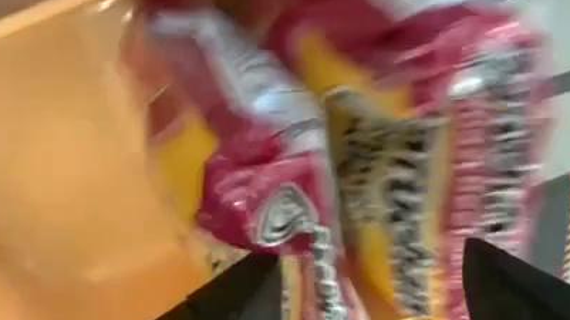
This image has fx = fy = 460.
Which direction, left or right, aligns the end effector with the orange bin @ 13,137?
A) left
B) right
A
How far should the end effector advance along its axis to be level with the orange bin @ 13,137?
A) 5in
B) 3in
B
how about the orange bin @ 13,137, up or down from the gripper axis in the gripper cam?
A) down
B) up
B
